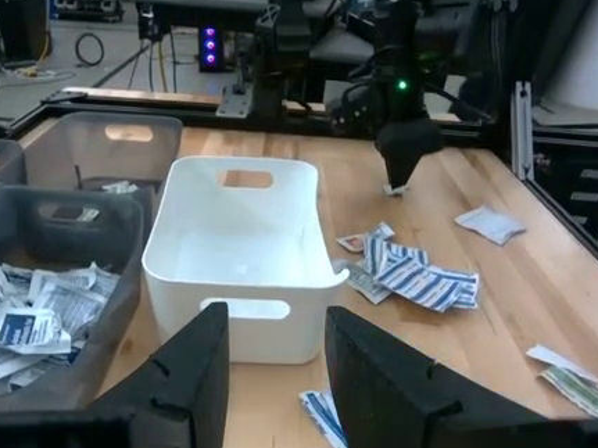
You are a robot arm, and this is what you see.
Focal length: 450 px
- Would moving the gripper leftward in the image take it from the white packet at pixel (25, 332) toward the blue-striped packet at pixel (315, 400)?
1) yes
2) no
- 2
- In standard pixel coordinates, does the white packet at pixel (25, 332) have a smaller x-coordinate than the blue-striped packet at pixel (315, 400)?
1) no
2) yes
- 2
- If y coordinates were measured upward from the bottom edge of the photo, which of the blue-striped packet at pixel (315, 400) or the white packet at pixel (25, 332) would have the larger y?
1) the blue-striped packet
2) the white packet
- 2
